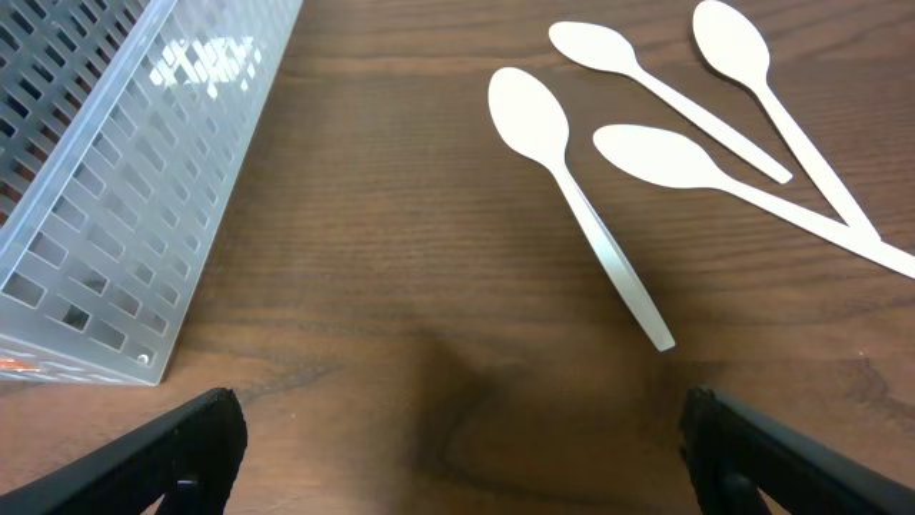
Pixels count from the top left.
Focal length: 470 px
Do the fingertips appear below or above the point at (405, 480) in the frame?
above

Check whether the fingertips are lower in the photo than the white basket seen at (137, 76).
yes

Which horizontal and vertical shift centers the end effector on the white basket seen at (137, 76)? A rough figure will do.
left 12 cm, up 6 cm

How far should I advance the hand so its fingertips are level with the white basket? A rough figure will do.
12 cm

